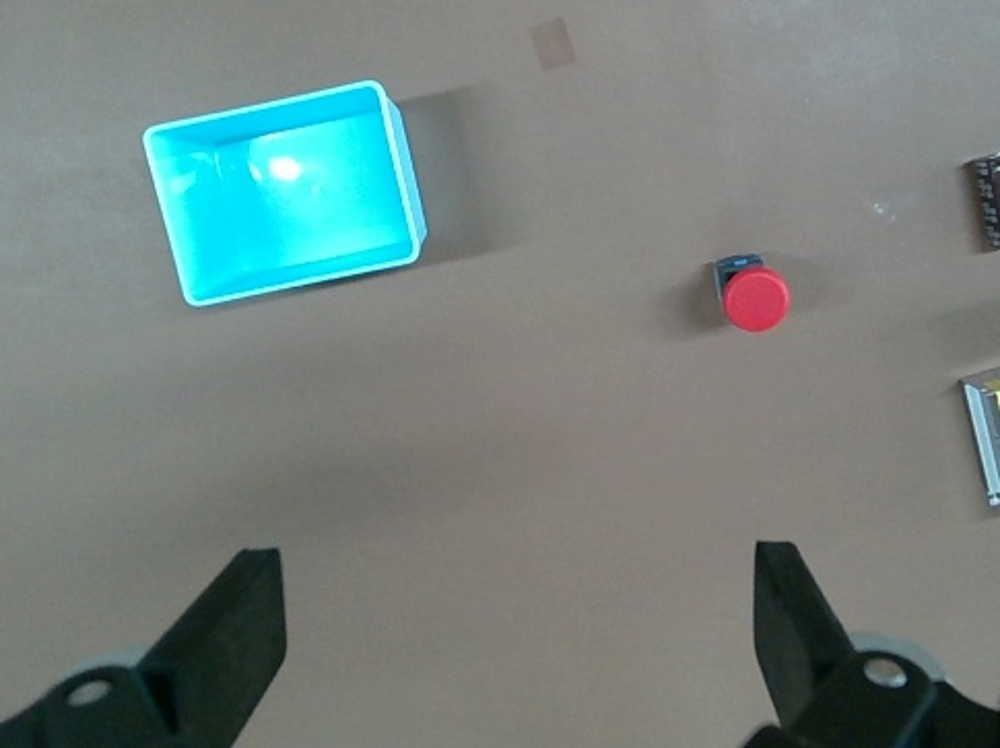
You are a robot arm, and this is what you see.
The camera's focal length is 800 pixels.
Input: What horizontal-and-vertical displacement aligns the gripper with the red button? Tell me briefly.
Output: Shift 12.0 cm right and 1.4 cm up.
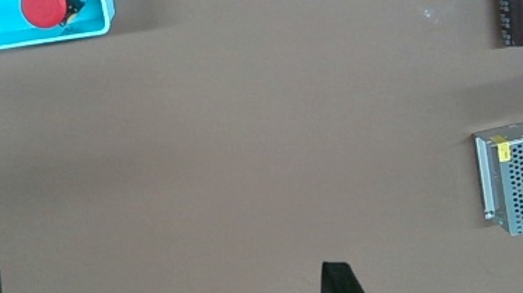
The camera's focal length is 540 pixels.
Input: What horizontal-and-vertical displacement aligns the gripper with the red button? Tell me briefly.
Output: Shift 12.1 cm left and 9.5 cm up.
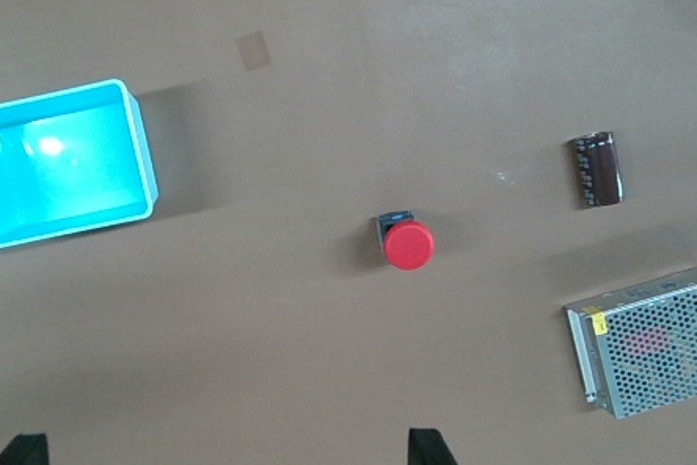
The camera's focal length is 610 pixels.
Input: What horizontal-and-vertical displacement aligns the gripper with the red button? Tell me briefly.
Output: Shift 12.1 cm right and 1.2 cm up.
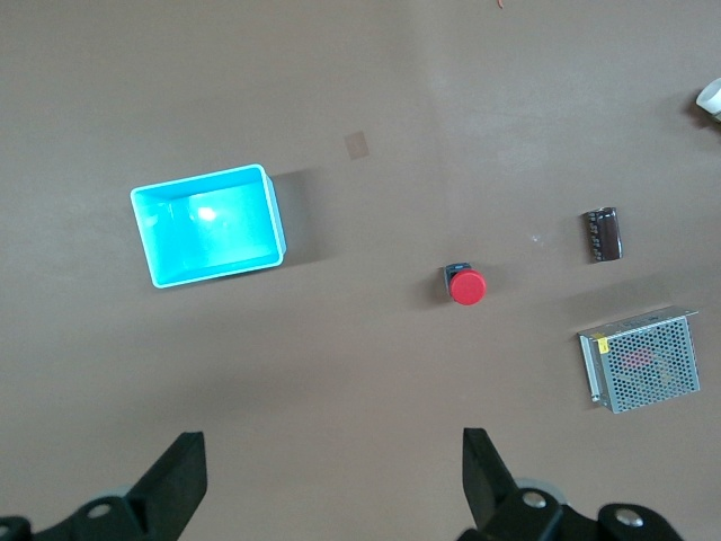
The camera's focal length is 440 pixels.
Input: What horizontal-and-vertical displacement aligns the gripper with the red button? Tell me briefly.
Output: Shift 12.2 cm right and 2.1 cm up.
